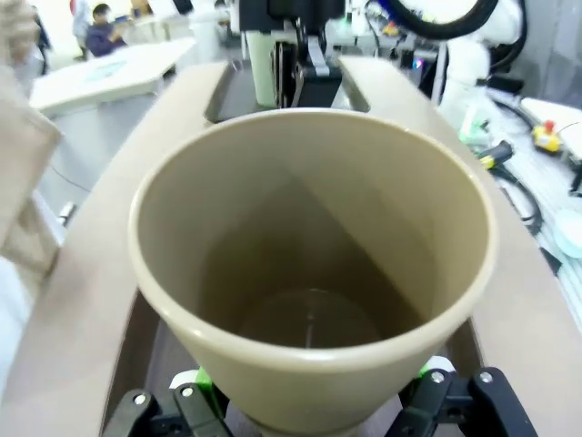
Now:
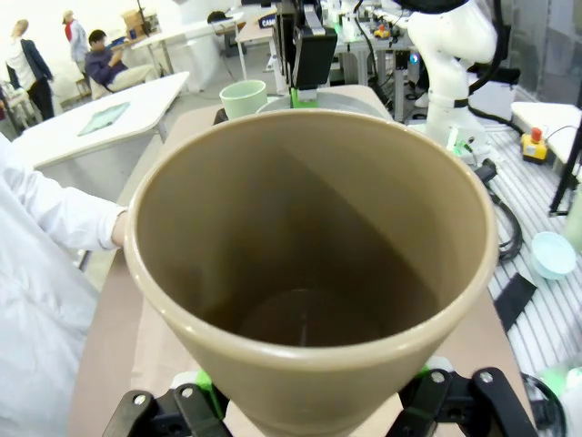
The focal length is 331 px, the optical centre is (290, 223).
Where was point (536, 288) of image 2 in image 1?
[560, 264]
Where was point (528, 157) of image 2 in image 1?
[540, 147]
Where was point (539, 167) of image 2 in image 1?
[550, 158]
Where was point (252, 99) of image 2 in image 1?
hidden
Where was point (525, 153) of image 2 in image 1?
[537, 143]
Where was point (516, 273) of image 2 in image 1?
[540, 247]
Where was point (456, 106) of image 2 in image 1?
[477, 84]
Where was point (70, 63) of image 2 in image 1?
[70, 36]
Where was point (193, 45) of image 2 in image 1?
[195, 29]
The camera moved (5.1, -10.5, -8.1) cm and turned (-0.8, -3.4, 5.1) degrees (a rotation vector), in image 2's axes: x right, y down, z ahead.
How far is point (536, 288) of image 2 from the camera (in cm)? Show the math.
Match in image 1: (560, 264)
Lens distortion: too large to triangulate
Depth by eye ~ 51.0 cm
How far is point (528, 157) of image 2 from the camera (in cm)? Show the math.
Match in image 1: (540, 147)
Lens distortion: too large to triangulate
Depth by eye ~ 80.0 cm
